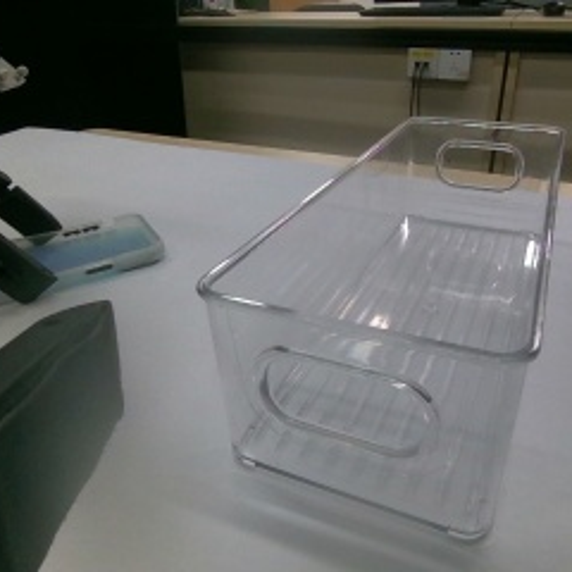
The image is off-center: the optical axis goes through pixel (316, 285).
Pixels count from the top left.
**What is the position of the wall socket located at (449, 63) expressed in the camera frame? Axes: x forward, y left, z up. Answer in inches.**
(55.5, -14.3, 23.9)

